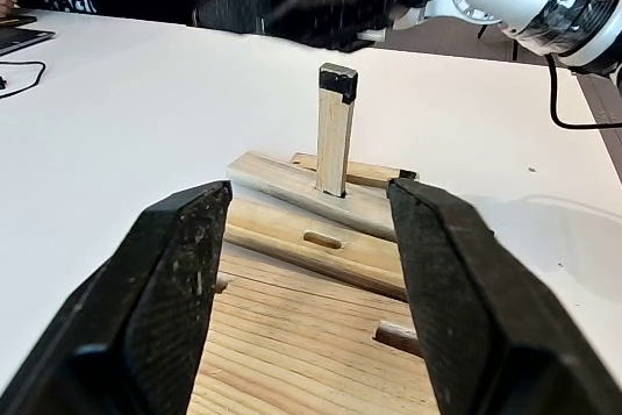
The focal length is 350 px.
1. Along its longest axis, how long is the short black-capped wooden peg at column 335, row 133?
That's around 10.9 centimetres.
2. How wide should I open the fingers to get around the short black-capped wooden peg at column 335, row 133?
I'd estimate 2.5 centimetres.
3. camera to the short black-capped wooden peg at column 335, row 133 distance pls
Estimated at 27.8 centimetres.
